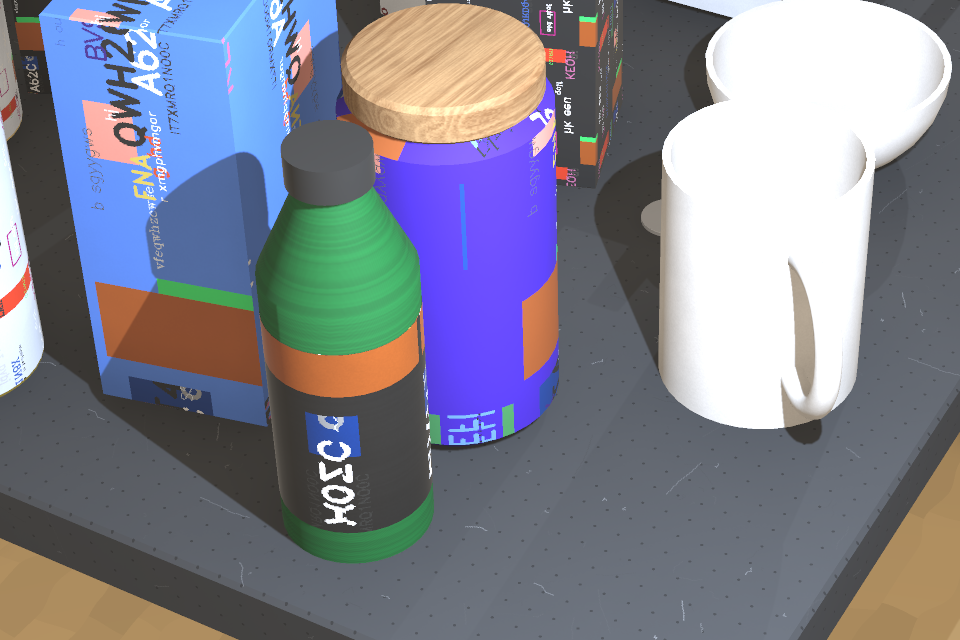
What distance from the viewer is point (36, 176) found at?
1044 mm

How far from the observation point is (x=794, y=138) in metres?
0.902

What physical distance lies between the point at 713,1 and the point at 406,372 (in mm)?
368

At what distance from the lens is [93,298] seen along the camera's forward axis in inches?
35.24

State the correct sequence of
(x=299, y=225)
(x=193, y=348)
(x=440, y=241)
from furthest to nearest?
(x=193, y=348) → (x=440, y=241) → (x=299, y=225)

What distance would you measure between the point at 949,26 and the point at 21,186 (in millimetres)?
433

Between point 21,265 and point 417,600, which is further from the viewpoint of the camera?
point 21,265

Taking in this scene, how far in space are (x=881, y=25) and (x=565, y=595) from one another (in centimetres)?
34.5

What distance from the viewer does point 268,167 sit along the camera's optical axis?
0.861 metres

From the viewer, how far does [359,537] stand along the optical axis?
841 millimetres

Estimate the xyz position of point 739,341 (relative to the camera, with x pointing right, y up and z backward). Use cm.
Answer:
(9.5, -0.8, -87.4)

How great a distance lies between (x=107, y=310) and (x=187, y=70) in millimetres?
123

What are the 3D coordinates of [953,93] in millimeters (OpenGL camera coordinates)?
(212, 102, -1072)

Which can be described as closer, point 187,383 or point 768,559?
point 768,559

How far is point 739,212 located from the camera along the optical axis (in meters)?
0.840

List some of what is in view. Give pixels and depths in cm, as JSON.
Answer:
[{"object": "bottle", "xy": [344, 354], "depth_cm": 78.9}, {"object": "mug", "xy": [763, 265], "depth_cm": 85.0}]

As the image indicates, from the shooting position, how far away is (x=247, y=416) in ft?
2.977

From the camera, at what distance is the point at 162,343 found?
2.946ft
